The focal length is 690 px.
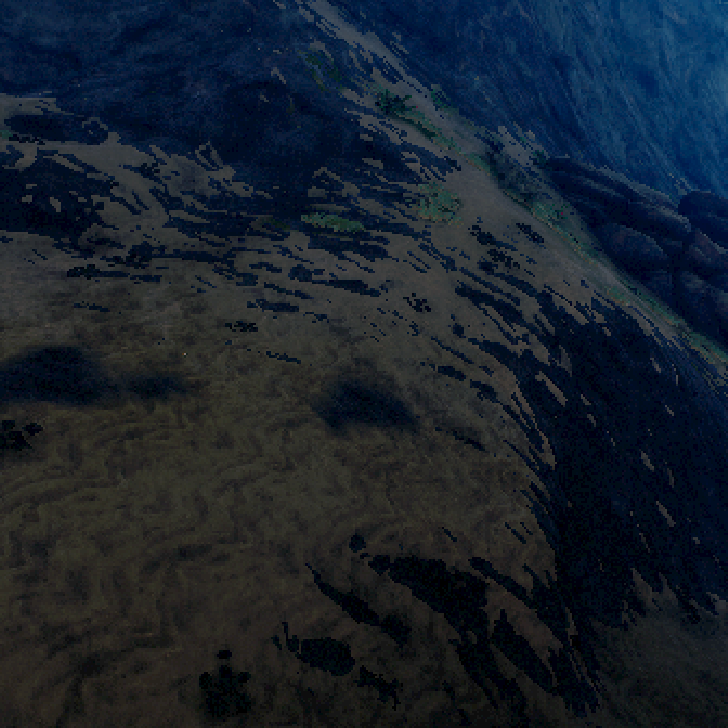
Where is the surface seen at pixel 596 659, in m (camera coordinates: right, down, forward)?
(3.18, 4.03, 8.86)

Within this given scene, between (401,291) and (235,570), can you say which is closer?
(235,570)

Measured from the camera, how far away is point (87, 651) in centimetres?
513

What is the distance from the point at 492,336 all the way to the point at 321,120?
10052 millimetres

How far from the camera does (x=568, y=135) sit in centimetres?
3347

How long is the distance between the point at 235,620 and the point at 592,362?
10.9 m

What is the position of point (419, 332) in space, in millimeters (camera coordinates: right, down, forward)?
(980, -487, 12303)

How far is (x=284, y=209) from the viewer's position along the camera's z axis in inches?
644

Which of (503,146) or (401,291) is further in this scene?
(503,146)

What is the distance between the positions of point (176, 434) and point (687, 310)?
21135 mm

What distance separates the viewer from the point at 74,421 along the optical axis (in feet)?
25.7

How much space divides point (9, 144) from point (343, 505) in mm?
12956

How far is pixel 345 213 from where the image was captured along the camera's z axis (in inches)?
639

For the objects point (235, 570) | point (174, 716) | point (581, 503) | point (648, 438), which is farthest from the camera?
point (648, 438)

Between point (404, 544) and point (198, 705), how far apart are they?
10.1 feet

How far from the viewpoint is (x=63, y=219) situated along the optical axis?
14.5 m

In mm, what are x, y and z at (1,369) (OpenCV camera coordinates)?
(-4359, 115, 8583)

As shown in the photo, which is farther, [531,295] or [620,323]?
[620,323]

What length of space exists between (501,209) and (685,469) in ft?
27.8

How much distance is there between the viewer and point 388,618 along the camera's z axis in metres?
6.75

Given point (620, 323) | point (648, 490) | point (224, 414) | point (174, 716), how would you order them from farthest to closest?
point (620, 323)
point (648, 490)
point (224, 414)
point (174, 716)

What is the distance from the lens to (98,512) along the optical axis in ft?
21.4

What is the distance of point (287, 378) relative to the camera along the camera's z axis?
992 centimetres
